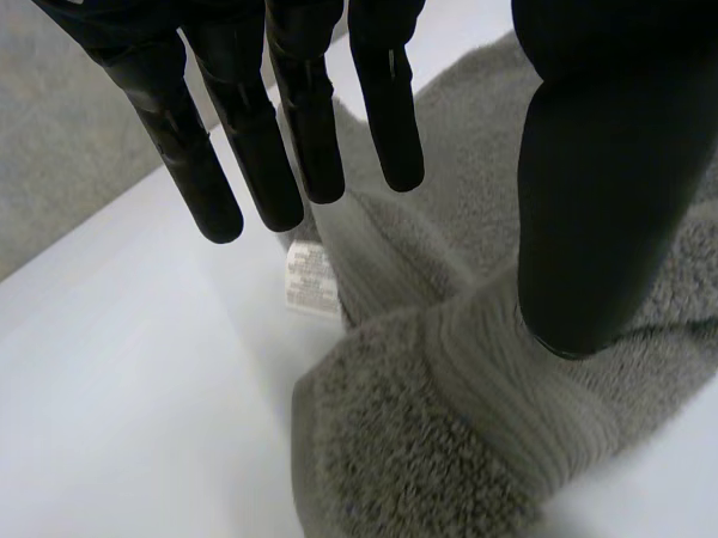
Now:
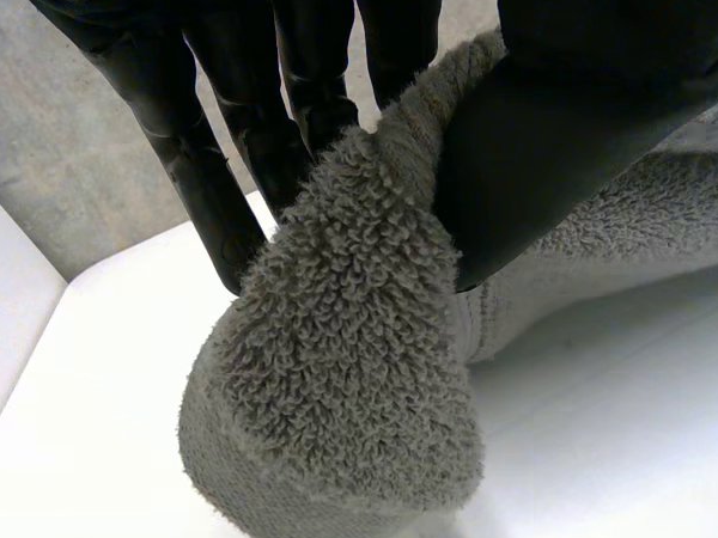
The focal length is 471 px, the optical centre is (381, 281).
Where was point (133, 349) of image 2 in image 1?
[34, 395]
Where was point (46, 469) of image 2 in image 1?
out of view
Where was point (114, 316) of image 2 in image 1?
[6, 359]
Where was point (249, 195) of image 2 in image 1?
[140, 183]
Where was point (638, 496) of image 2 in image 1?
[643, 448]
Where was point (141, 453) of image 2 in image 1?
[61, 524]
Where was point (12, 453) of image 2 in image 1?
out of view
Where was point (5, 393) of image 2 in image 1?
out of view
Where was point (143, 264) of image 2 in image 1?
[32, 289]
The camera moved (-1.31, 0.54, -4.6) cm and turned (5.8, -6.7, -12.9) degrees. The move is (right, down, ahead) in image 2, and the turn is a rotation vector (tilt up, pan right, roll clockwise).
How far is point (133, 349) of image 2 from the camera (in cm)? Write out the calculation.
Match in image 1: (34, 395)
Lens distortion: small
Corrected for the turn = (34, 395) rotated by (-5.8, 6.7, 12.9) degrees = (86, 365)
Shift in x = 86 - 133 = -47 px
Pixels from centre = 86 - 381 = -295 px
Depth = (focal length * move right - pixels from centre * move ahead) / shift = (471 * (-1.31) - (-295) * (-4.6)) / (-47) = (-617.01 - 1357) / (-47) = -1974.01 / (-47) = 42.0 cm
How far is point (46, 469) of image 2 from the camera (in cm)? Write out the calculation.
Match in image 1: out of view, so can't triangulate
Depth by eye ≈ 32.1 cm
